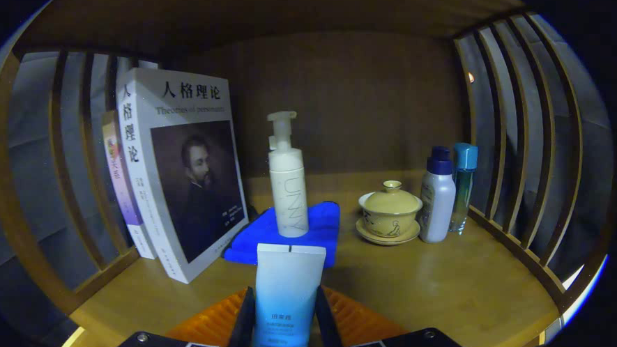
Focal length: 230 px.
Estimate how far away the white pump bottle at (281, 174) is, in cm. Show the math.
True size: about 4.1 cm
Endpoints: (269, 176), (304, 172)
Apparent size = sqrt((304 - 269)^2 + (176 - 172)^2) = 35 px
Distance from the camera = focal length * true size / apparent size = 230 * 4.1 / 35 = 26.9 cm
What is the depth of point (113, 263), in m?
0.233
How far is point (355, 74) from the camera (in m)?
0.295
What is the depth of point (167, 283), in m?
0.228
